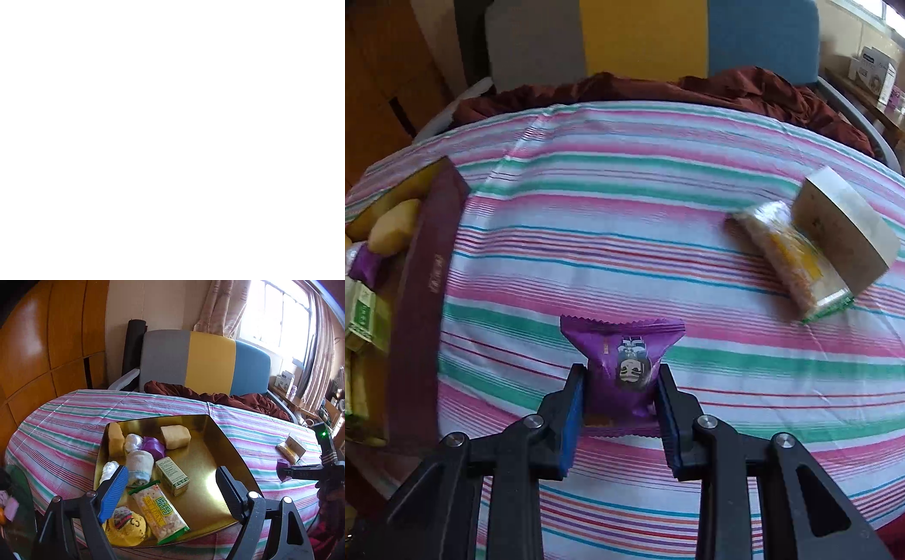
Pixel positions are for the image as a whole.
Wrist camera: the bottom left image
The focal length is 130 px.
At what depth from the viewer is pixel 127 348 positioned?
38.27 inches

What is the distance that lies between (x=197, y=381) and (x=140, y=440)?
2.784 ft

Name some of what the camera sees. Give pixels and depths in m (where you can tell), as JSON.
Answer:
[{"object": "dark red cloth", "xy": [215, 397], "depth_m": 0.563}, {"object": "cracker pack", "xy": [159, 510], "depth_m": 0.179}, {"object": "wooden wardrobe", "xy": [43, 344]}, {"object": "green-white box", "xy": [172, 475], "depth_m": 0.226}, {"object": "gold tray", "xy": [205, 465], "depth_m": 0.289}, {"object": "purple packet", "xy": [152, 448], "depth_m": 0.277}]

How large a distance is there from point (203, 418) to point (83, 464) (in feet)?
1.115

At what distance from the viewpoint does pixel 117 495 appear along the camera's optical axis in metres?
0.088

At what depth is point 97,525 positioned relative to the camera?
46mm

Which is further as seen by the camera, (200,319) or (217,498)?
(200,319)

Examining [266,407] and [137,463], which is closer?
[137,463]

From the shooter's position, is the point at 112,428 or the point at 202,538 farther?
the point at 112,428

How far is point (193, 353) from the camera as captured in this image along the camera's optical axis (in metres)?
0.895

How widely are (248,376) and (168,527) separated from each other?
3.782 ft

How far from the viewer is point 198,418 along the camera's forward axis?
360mm

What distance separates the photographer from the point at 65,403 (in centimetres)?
49.1

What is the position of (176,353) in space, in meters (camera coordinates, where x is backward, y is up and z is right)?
(-0.909, 0.600, 0.039)

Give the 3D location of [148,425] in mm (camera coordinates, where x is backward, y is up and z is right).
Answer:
(-341, 11, -58)

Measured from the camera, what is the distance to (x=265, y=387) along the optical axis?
3.033ft

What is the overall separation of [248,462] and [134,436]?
0.292m

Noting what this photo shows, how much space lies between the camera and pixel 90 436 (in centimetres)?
33.8
